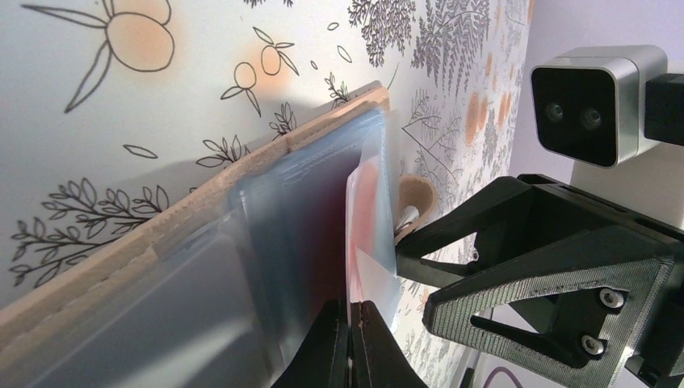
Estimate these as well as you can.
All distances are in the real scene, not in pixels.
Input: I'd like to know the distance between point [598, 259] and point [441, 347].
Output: Approximately 23.6 centimetres.
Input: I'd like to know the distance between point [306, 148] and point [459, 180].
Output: Approximately 19.9 centimetres.
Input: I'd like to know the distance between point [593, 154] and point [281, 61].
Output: Approximately 13.3 centimetres.
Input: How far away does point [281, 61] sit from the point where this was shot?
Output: Approximately 8.5 centimetres.
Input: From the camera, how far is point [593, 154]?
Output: Approximately 14.2 centimetres.
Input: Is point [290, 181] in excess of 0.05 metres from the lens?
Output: Yes.
